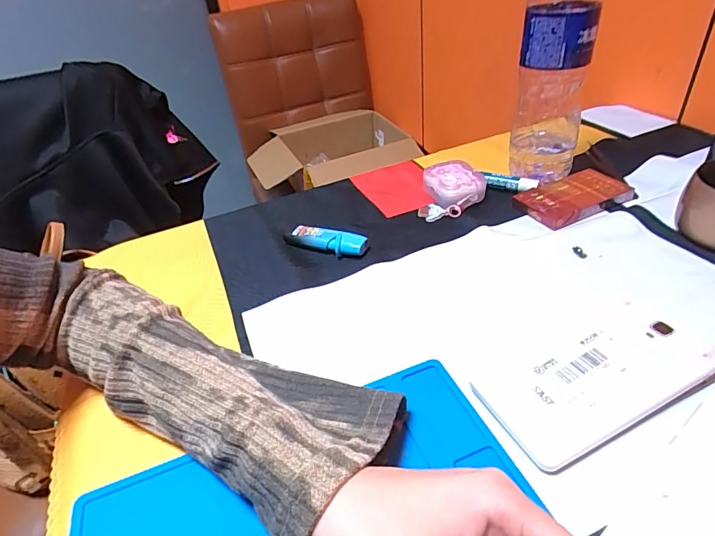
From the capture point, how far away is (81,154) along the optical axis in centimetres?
74.6

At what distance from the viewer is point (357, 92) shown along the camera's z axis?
1307 millimetres

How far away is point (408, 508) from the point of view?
0.178m

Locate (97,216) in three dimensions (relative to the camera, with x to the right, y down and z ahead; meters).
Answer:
(-0.449, -0.088, 0.774)

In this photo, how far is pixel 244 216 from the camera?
497mm

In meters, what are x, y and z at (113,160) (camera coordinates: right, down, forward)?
(-0.418, -0.185, 0.768)

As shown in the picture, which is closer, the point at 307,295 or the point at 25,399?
the point at 307,295

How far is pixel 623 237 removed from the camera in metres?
0.390

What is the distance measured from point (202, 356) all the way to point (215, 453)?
5.4 cm

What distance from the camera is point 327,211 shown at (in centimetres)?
48.0

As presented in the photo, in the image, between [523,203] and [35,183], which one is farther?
[35,183]

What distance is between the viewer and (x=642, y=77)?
590mm

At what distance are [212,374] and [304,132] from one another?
3.530ft

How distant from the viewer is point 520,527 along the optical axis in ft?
0.552

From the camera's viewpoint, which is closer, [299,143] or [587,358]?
[587,358]

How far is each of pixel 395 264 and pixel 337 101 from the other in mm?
1028

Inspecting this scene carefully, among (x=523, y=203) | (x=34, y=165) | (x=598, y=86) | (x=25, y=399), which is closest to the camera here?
(x=523, y=203)

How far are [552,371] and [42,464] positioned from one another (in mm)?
611

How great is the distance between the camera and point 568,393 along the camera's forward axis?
10.37 inches

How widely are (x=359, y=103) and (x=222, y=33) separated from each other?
42.1cm

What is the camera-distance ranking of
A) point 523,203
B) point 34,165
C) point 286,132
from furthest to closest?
point 286,132 > point 34,165 > point 523,203

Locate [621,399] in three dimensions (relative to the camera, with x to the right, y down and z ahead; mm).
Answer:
(151, 75, 256)

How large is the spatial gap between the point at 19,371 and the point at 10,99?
463 mm
